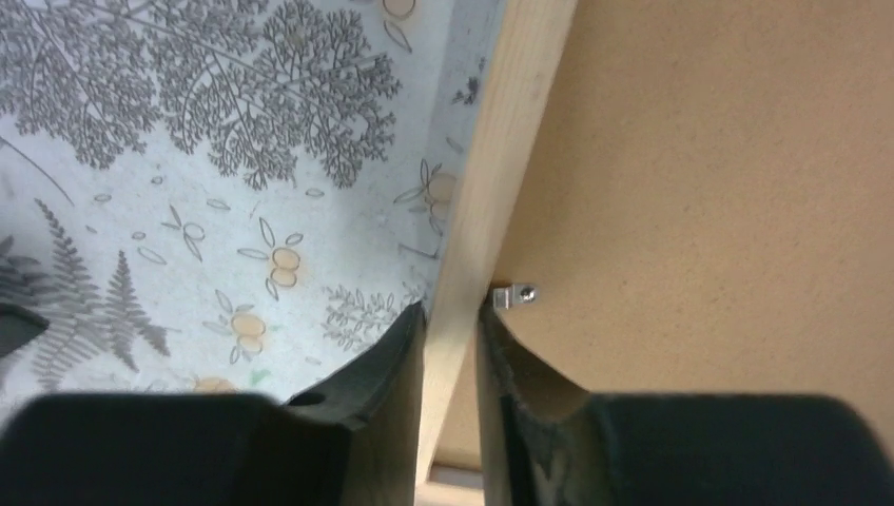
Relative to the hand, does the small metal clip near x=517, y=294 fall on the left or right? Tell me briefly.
For alignment with the small metal clip near x=517, y=294, the direction of travel is right.
